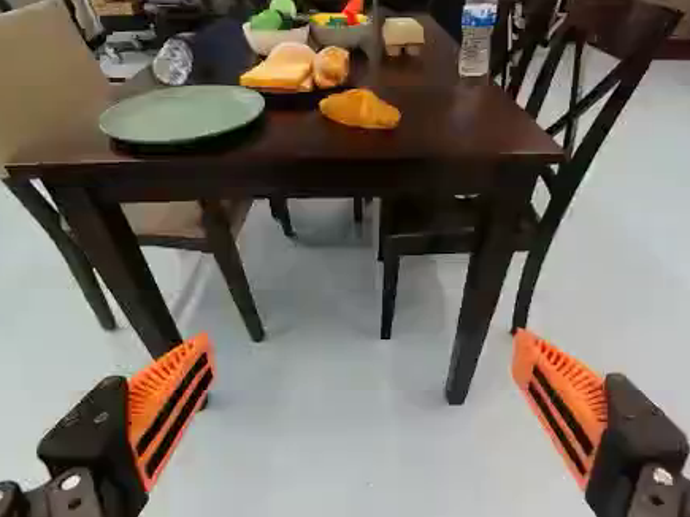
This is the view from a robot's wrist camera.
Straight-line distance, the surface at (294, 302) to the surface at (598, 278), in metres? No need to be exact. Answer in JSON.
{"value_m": 1.1}

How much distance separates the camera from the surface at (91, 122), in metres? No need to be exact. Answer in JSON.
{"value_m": 0.6}

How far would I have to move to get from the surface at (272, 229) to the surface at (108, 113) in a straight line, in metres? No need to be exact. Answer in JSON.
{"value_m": 1.0}

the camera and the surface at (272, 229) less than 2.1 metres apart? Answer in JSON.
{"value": true}

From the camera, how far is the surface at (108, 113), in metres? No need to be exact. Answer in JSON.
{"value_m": 0.6}

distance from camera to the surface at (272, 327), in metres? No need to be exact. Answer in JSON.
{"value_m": 1.2}

